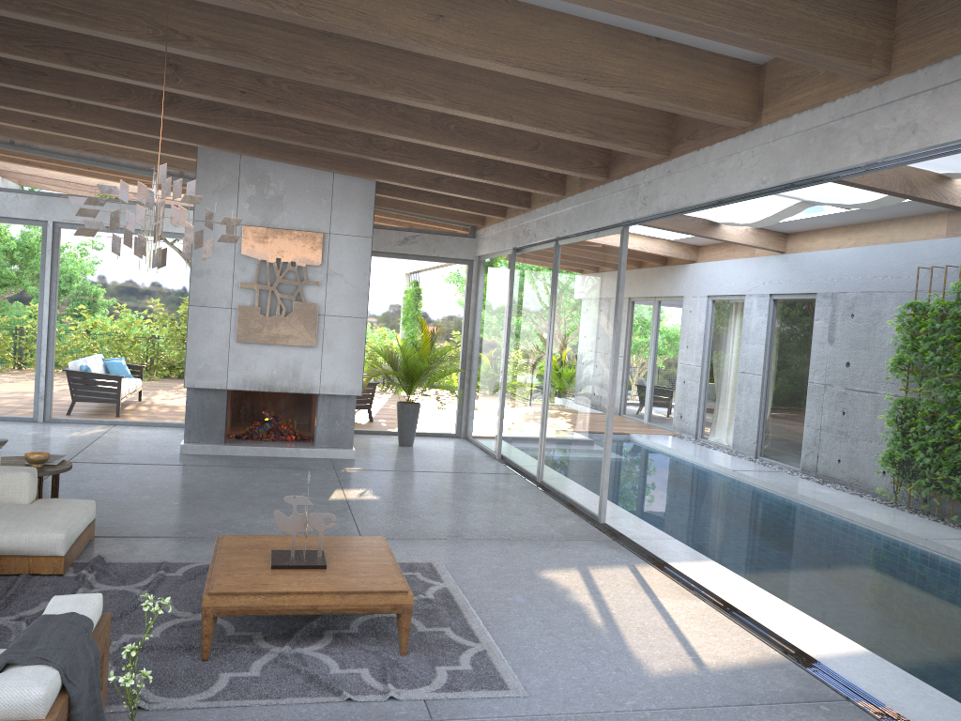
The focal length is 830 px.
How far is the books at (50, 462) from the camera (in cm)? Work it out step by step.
Opposite edges: (26, 465), (60, 455)
Real size ≈ 27.5 cm
Size in the image = √((60 - 26)² + (465 - 455)²) = 35 px
Depth = focal length × real size / size in the image = 830 × 27.5 / 35 = 652.1 cm
